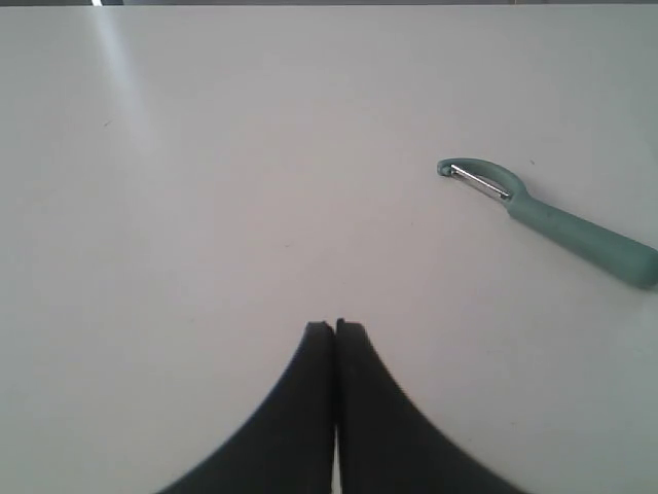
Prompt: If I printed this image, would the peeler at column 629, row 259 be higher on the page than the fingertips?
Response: yes

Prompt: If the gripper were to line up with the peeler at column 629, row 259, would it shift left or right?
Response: right

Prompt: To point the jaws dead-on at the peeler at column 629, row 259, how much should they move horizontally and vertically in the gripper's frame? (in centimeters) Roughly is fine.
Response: right 17 / down 5

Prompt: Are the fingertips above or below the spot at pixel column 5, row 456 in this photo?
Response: above

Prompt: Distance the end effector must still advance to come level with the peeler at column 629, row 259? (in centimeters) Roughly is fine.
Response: 16

